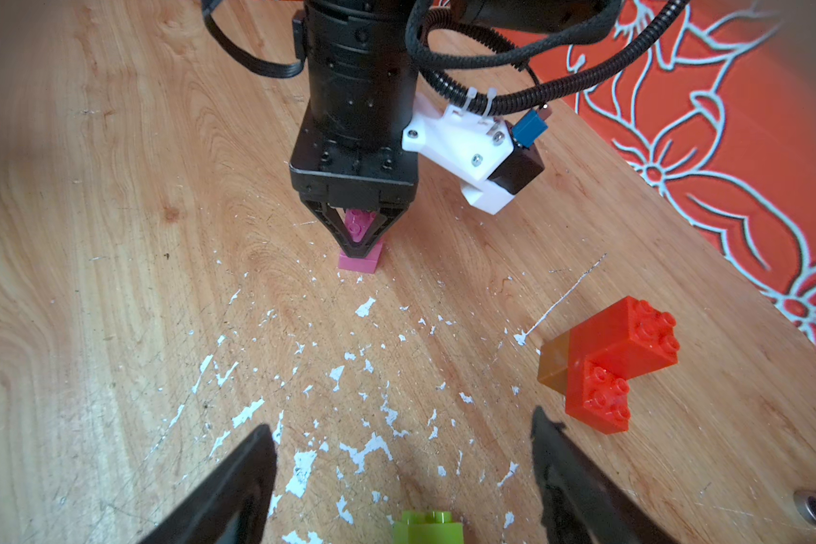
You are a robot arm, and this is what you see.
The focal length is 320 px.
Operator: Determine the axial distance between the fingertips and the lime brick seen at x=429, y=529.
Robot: around 3.3 centimeters
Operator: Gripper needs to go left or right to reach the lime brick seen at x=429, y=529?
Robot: right
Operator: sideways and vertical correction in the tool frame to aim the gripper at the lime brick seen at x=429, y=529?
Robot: right 1.3 centimeters / down 11.5 centimeters
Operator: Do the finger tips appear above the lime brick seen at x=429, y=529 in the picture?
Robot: yes
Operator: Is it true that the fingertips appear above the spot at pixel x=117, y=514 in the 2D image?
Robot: yes
